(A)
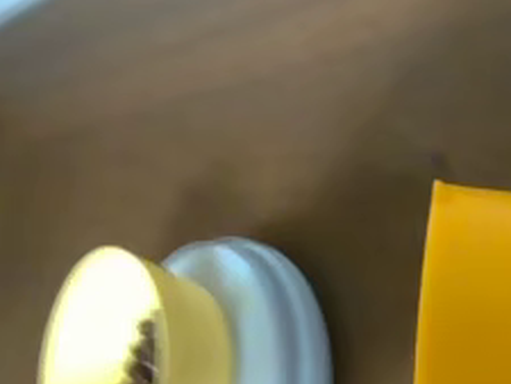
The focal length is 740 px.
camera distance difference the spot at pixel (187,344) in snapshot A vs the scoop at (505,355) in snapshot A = 238 millimeters.
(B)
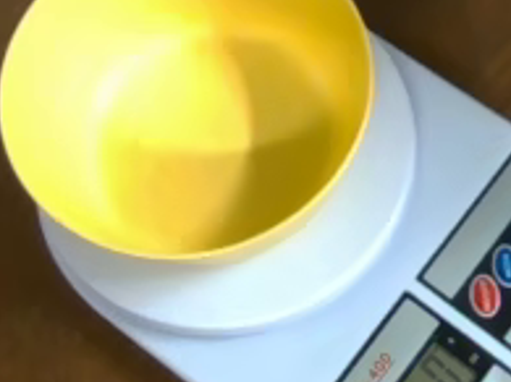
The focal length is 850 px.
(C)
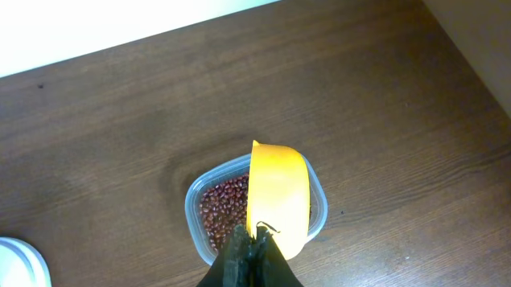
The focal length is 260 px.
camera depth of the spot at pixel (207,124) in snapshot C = 416 millimeters.
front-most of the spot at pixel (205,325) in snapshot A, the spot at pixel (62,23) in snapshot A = The spot at pixel (205,325) in snapshot A.
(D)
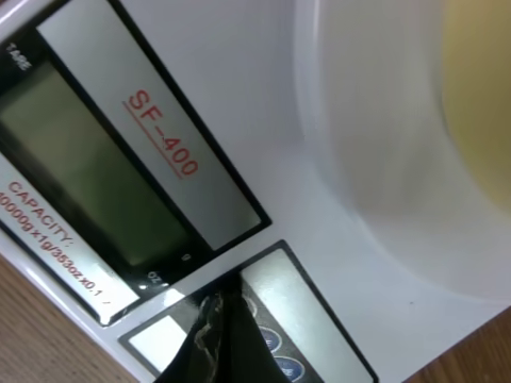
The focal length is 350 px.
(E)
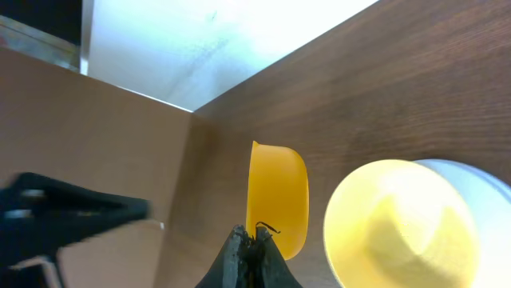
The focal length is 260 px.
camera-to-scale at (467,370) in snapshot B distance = 297 millimeters.
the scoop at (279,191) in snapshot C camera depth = 97 millimeters.
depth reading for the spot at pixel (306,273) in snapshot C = 352 millimeters.
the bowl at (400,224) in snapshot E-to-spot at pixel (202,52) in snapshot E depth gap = 360 millimeters.
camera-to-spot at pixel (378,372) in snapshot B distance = 299 millimeters.
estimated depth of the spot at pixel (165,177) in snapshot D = 83 millimeters.
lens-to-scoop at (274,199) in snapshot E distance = 106 millimeters.
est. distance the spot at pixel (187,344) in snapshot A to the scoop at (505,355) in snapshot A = 251 millimeters.
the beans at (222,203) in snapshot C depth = 333 millimeters.
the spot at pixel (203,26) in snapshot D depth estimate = 74 millimeters.
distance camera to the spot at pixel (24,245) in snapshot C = 334 millimeters.
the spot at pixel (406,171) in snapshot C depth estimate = 403 millimeters.
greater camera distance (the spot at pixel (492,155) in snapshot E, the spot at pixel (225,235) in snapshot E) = The spot at pixel (225,235) in snapshot E.
